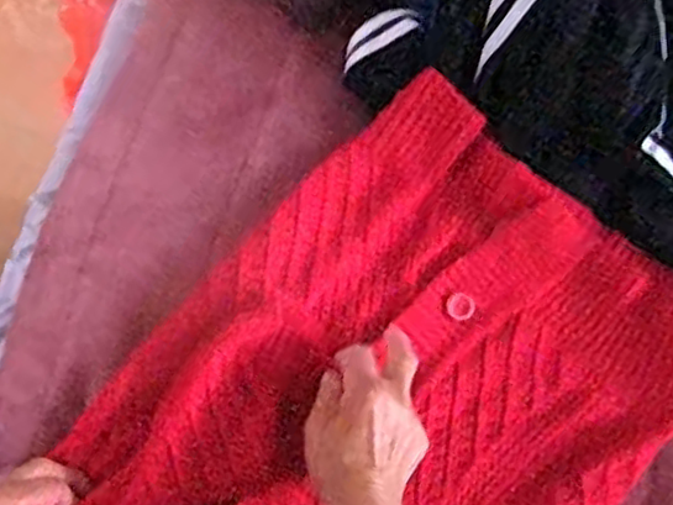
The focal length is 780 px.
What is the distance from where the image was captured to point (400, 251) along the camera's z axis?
672mm

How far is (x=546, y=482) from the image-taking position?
61.8 cm

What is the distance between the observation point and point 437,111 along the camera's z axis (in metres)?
0.68

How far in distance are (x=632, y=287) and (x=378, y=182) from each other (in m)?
0.23

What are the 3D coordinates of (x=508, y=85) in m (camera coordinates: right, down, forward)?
(0.143, -0.137, 0.672)

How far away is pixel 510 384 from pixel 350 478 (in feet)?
0.61

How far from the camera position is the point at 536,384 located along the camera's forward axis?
2.124 ft

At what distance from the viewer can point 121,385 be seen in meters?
0.61

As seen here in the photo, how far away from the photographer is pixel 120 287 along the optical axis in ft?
2.09

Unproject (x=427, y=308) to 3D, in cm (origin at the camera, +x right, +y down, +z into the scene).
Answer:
(7.7, 4.8, 65.9)

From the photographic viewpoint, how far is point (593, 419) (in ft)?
2.07

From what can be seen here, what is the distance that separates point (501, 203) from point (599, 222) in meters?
0.09

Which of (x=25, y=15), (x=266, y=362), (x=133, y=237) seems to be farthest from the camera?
(x=25, y=15)

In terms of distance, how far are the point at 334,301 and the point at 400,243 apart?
79 millimetres

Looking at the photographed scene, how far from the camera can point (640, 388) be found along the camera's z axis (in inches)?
25.09

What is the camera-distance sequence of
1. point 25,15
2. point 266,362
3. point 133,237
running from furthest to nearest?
point 25,15
point 133,237
point 266,362

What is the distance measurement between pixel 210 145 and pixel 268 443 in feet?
0.90

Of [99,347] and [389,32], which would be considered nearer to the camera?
[99,347]

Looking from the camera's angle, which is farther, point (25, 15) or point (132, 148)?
point (25, 15)

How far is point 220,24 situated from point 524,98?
0.28 m

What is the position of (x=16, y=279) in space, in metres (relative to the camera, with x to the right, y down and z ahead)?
(-0.269, 0.024, 0.652)

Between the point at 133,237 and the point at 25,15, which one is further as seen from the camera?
the point at 25,15

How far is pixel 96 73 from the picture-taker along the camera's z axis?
0.74m
